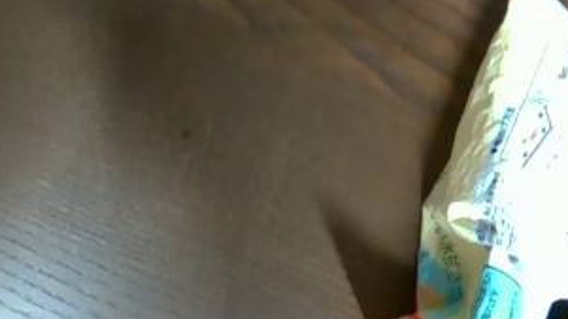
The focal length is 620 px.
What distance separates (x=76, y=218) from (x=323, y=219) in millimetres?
107

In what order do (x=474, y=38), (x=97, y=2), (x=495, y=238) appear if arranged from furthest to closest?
(x=474, y=38)
(x=97, y=2)
(x=495, y=238)

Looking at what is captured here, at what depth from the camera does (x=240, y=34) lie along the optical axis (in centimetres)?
26.9

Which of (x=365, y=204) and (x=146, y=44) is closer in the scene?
(x=146, y=44)

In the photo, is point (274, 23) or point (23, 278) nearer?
point (23, 278)

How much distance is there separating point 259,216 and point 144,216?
50 millimetres

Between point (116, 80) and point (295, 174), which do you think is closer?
point (116, 80)

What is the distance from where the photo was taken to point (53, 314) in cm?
24.9

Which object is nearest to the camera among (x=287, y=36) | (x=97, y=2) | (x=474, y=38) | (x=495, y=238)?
(x=495, y=238)

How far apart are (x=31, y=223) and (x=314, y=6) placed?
15.5 centimetres

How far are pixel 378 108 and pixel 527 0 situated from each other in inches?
3.04

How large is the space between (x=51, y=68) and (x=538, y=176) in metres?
0.201

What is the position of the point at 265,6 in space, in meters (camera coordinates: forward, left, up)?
(0.271, 0.009, 0.069)

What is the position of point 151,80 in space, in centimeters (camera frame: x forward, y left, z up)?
(25.9, 5.7, 3.4)

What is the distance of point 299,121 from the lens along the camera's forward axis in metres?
0.276

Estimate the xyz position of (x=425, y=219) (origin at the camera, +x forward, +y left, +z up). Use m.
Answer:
(0.280, -0.062, -0.026)

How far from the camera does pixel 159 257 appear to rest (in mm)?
260

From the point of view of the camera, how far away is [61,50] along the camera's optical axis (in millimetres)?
249

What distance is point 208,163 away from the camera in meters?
0.265

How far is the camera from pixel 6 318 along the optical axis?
245 millimetres

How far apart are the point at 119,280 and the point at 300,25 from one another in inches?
5.37

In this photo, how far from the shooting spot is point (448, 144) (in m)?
0.294

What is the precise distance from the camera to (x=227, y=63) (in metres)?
0.267
